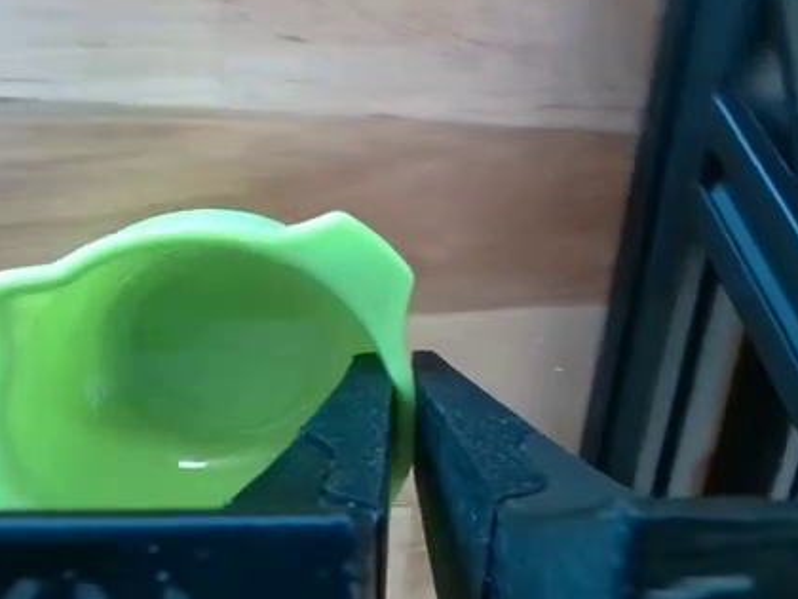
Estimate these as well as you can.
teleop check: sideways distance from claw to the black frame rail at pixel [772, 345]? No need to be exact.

8 centimetres right.

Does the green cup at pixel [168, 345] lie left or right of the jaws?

Left.

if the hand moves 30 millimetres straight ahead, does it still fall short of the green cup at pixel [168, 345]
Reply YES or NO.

NO.

